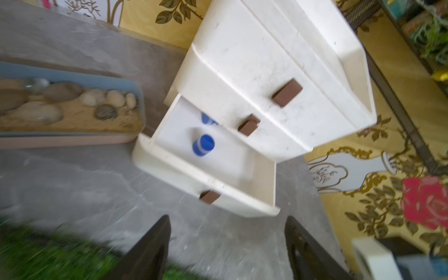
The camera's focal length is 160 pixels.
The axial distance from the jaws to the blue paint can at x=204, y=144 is 20 centimeters.
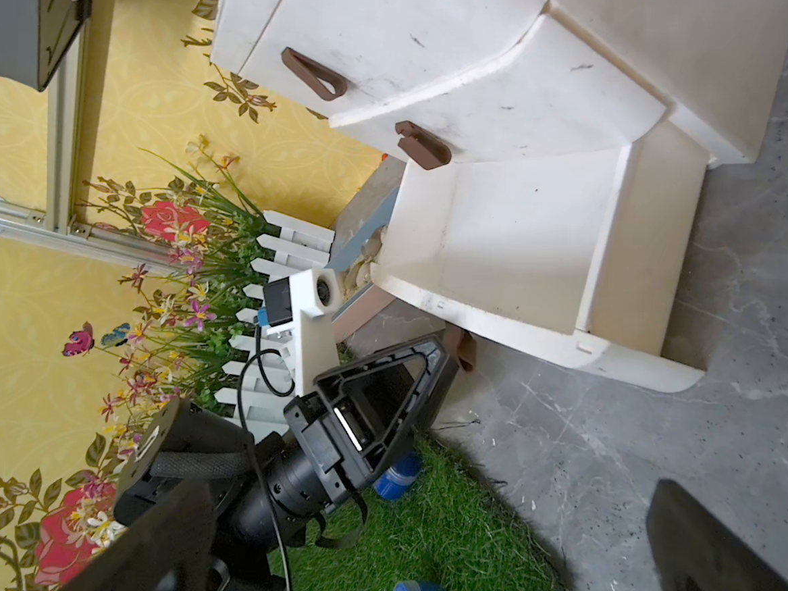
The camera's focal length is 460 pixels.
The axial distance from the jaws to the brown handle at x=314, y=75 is 19 centimeters.
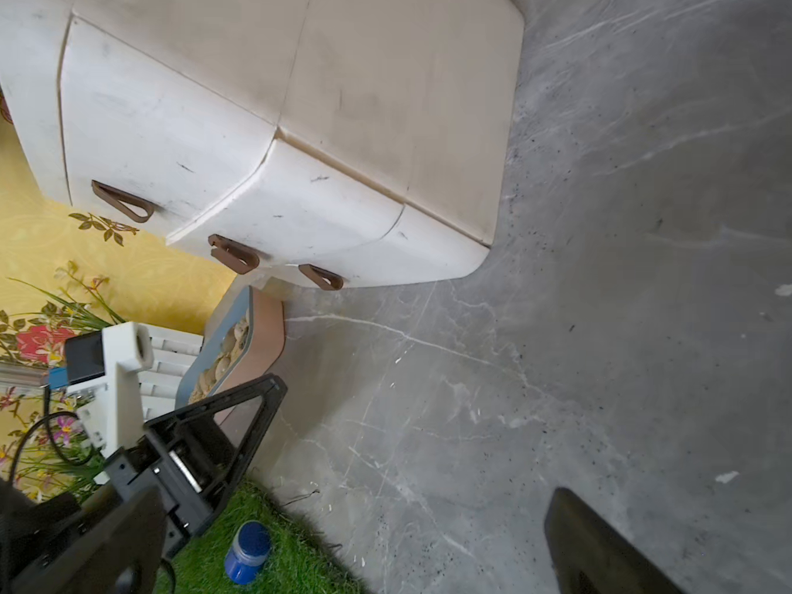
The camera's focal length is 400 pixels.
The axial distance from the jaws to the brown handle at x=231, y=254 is 23 centimeters.
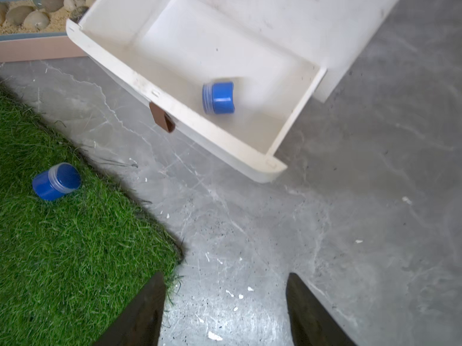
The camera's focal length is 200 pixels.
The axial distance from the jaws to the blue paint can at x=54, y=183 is 14 centimeters.
